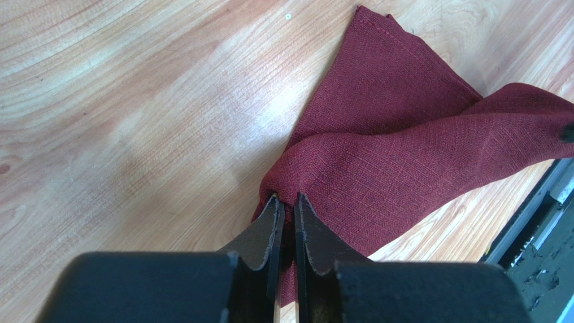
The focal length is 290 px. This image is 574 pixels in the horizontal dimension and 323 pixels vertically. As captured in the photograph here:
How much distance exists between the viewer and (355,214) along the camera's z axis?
16.4 cm

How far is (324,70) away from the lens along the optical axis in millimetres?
168

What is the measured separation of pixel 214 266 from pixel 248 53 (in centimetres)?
13.5

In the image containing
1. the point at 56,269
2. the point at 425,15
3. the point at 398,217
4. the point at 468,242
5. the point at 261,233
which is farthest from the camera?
the point at 468,242

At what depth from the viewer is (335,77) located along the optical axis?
16.8 cm

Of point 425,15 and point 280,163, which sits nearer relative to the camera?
point 280,163

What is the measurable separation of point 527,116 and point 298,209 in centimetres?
16.8

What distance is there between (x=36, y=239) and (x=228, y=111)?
99 millimetres

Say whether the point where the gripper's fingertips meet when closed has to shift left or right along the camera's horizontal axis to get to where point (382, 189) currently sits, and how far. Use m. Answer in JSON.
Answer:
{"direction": "right", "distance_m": 0.053}

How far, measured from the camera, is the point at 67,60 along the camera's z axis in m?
0.118

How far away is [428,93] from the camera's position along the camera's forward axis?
20.0cm

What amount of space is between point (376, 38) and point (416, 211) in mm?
108

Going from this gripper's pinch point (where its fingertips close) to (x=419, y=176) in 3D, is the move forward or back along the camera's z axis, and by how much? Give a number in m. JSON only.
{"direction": "forward", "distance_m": 0.022}

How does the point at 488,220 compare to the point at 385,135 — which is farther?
the point at 488,220

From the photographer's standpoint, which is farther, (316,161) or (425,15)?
(425,15)

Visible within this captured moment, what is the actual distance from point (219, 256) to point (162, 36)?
130mm

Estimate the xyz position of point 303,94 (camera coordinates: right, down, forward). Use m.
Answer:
(0.007, -0.039, 0.164)

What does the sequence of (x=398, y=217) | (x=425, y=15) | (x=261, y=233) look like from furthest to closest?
(x=425, y=15)
(x=398, y=217)
(x=261, y=233)

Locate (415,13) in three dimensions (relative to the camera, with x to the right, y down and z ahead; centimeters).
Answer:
(8.3, -10.0, 19.1)

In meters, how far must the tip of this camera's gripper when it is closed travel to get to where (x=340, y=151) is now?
0.040

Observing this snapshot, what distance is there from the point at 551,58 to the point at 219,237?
1.062 feet

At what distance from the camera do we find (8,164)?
114 mm

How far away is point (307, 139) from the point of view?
15.8 cm

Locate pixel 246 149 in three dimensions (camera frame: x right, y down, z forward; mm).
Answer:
(-24, -8, 154)

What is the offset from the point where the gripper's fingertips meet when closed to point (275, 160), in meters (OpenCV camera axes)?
(-0.008, -0.021, 0.012)

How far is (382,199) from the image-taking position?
16.6 centimetres

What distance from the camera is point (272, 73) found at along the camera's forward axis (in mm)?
155
